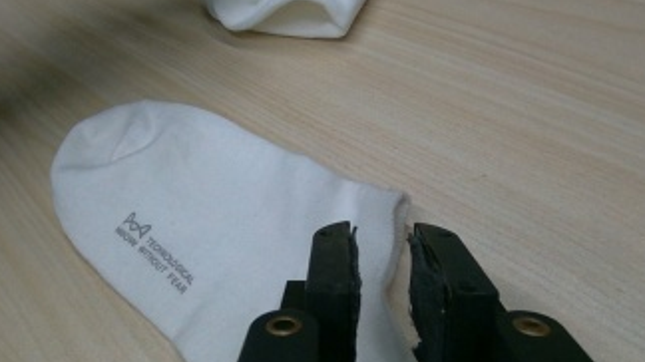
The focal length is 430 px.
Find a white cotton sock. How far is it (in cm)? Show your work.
Position in the image: (194, 207)
Edge pixels: (185, 359), (292, 153)
Size in pixels = √((292 − 185)² + (359 − 153)²) = 232 px
True size ≈ 8.3 cm
Distance from the camera = focal length × true size / size in pixels = 430 × 8.3 / 232 = 15.4 cm
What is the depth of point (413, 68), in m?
0.18
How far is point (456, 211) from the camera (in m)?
0.15
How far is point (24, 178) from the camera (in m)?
0.20
